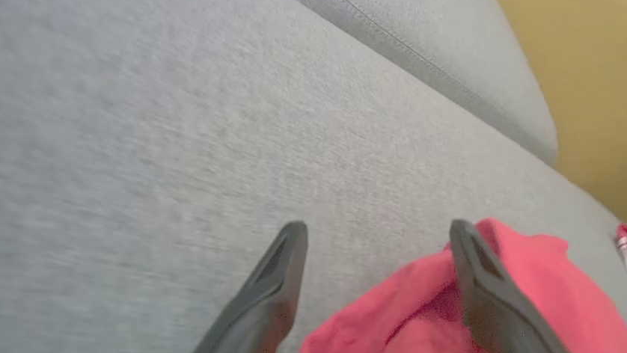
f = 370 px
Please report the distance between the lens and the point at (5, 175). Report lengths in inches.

4.3 in

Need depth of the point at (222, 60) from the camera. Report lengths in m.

0.179 m

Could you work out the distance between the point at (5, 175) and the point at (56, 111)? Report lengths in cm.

2.6 cm

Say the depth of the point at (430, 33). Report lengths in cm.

48.0 cm

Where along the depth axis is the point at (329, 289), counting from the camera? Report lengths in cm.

13.6 cm

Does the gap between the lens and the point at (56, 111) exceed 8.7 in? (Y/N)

N

